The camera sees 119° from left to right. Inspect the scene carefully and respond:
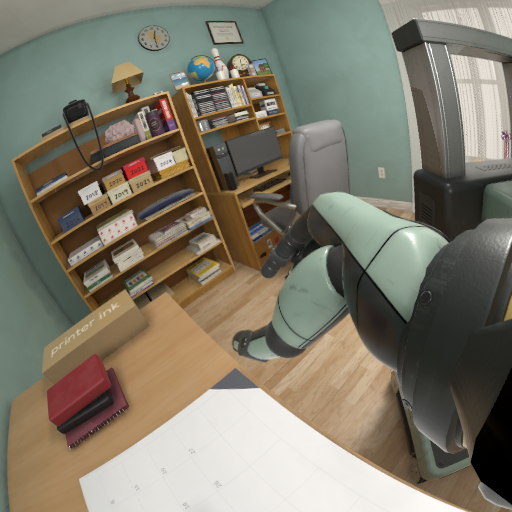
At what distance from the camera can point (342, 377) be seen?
1070 millimetres

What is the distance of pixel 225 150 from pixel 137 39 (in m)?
1.403

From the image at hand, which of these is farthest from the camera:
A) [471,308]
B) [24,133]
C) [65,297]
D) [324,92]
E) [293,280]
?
[324,92]

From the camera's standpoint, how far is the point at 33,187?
1.238 m

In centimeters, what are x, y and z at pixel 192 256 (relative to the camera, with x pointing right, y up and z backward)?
(-52.3, -0.4, -197.6)

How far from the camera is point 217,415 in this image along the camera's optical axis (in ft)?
1.178

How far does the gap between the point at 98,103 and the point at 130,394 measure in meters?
2.041

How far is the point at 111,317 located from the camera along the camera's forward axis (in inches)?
22.97

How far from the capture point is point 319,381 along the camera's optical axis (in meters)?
1.095

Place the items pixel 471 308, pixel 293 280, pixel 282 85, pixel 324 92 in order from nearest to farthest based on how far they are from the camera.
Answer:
pixel 471 308, pixel 293 280, pixel 324 92, pixel 282 85

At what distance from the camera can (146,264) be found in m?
1.981

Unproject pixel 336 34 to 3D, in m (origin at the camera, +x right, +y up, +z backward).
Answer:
(0.807, 2.220, -1.654)

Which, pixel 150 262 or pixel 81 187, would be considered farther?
pixel 150 262

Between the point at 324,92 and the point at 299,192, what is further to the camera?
the point at 324,92

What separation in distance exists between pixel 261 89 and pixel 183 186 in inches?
47.56

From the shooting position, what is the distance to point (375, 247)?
6.9 cm

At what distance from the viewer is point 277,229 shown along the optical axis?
1696 mm

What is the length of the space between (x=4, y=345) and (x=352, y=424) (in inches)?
61.28

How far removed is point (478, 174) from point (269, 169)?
1989 millimetres

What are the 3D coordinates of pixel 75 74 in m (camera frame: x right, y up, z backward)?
(-1.431, 1.439, -1.184)

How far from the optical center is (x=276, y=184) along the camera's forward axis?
6.811ft

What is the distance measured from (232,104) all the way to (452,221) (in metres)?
1.989

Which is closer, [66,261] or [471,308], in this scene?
[471,308]
